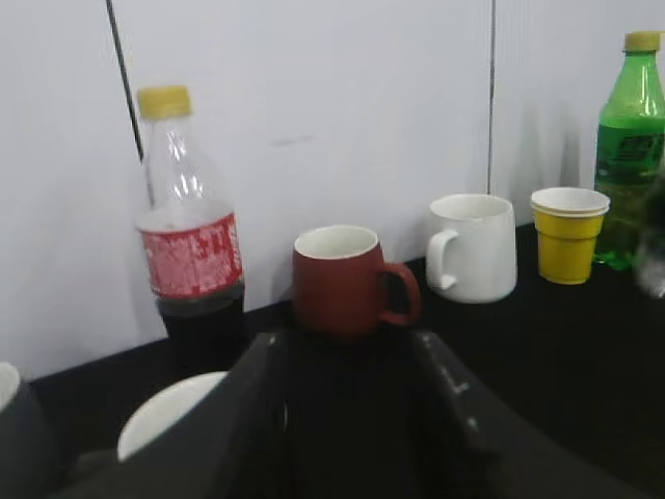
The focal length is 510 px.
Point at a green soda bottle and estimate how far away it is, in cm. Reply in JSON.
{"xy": [629, 146], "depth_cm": 51.7}
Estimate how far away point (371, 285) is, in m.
0.460
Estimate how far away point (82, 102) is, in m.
0.410
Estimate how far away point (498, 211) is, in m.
0.532
